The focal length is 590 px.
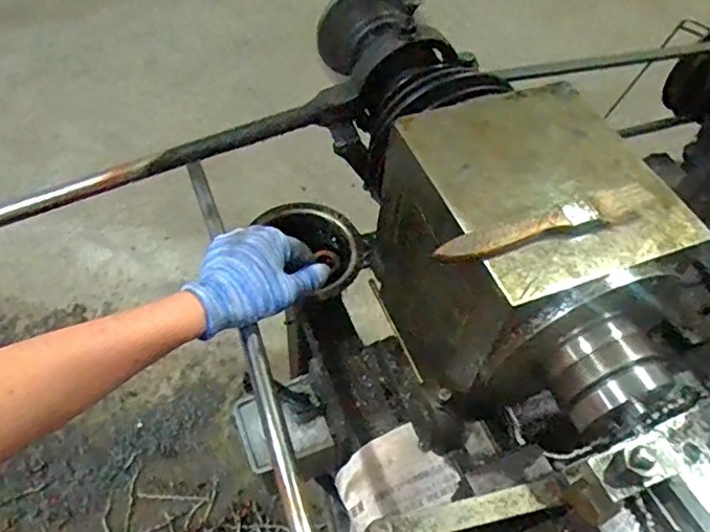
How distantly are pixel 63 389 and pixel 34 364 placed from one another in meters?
0.02

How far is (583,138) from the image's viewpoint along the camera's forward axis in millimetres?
439

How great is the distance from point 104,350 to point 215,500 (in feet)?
3.17

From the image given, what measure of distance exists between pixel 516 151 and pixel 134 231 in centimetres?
134.6

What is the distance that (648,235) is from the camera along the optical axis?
0.38 m

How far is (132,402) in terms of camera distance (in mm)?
1369

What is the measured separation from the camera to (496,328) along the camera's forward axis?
1.218ft

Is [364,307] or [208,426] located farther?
[364,307]

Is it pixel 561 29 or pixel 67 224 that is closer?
pixel 67 224

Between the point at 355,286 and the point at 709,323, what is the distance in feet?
3.49

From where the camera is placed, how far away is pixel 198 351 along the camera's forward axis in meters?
1.47

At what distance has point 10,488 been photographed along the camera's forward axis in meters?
1.21

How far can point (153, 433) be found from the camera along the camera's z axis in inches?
51.93

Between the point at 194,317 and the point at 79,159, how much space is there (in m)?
0.15

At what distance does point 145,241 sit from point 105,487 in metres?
0.65

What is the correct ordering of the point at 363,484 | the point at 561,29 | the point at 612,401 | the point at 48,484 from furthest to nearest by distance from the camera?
the point at 561,29 → the point at 48,484 → the point at 363,484 → the point at 612,401

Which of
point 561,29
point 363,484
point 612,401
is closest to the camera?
point 612,401

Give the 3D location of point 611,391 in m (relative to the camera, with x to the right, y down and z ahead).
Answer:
(0.161, 0.079, 0.368)

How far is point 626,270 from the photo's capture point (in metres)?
0.36

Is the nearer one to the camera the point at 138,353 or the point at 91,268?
the point at 138,353

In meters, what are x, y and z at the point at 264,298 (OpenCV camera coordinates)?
(-0.074, 0.027, 0.476)

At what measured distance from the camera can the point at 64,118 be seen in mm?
376

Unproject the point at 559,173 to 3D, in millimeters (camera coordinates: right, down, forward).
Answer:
(146, -66, 419)
